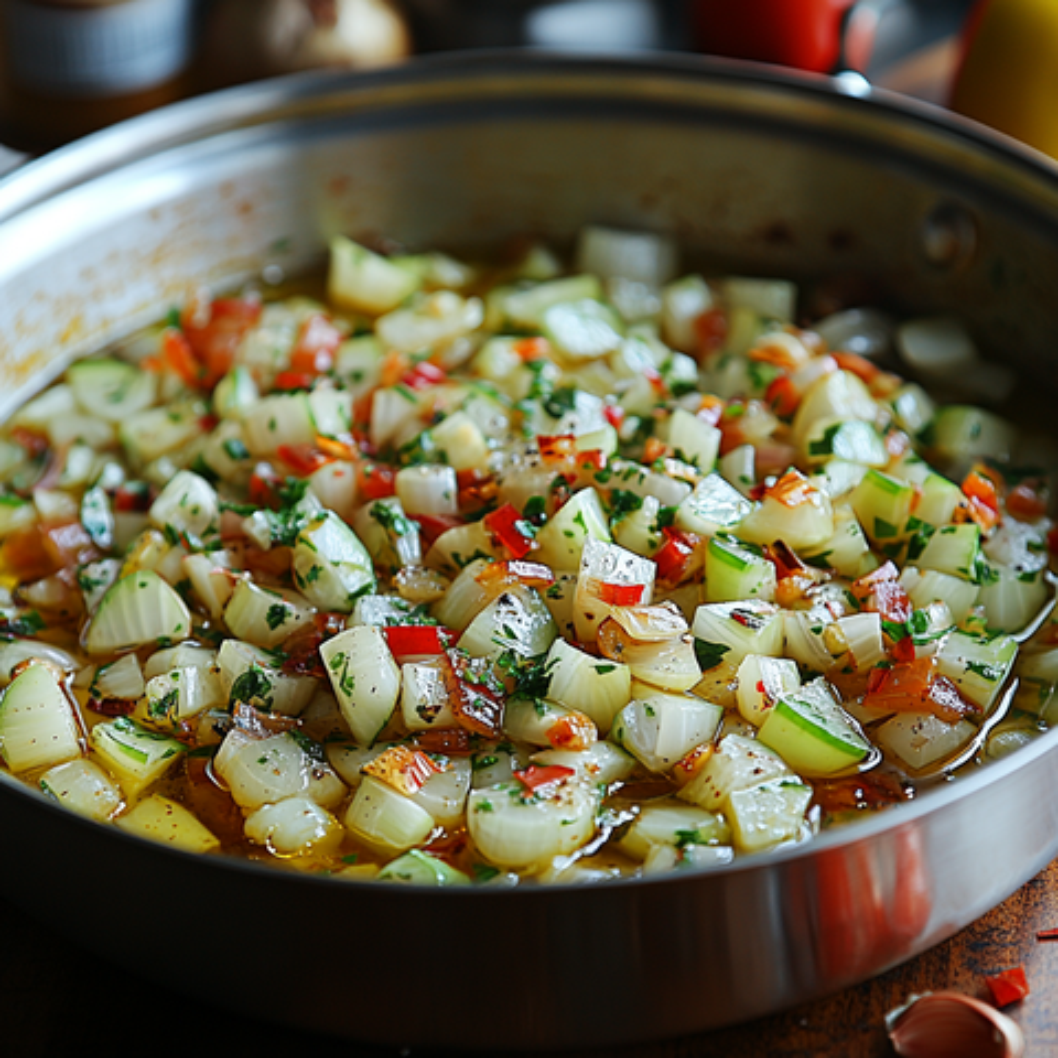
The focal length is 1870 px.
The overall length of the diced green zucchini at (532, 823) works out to 2.7 centimetres.
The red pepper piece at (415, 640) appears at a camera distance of 43.7 centimetres.
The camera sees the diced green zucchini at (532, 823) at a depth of 40.3 centimetres.
